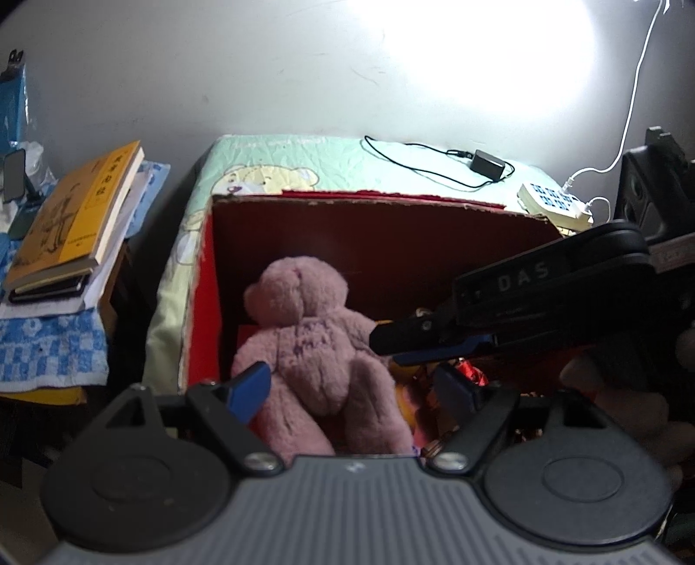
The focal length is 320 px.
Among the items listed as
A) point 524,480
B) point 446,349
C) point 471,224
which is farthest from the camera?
point 471,224

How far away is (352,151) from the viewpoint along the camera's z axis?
54.0cm

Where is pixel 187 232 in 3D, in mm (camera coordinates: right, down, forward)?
(-203, -66, 341)

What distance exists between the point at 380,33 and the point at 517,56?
0.29 metres

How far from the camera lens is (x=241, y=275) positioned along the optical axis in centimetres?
22.7

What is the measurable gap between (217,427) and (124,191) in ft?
1.38

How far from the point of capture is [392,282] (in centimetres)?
27.5

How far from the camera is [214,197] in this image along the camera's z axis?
0.19 m

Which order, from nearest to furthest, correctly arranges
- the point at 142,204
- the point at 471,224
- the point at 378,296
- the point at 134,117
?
the point at 471,224 < the point at 378,296 < the point at 142,204 < the point at 134,117

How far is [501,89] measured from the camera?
20.87 inches

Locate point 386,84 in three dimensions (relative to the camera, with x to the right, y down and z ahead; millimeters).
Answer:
(50, -372, 503)

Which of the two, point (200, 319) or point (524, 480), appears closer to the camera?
point (524, 480)

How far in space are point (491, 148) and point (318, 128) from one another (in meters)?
0.39

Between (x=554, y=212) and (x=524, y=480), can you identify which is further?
(x=554, y=212)

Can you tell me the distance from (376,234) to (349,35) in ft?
1.40

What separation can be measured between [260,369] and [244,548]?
0.318 ft

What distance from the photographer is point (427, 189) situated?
19.67 inches

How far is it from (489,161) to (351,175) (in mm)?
289

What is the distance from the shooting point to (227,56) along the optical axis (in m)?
0.40

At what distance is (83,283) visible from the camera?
0.26m

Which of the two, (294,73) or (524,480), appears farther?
(294,73)

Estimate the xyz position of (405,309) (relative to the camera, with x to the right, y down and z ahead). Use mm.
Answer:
(45, 20, 304)

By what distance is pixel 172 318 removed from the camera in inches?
10.49
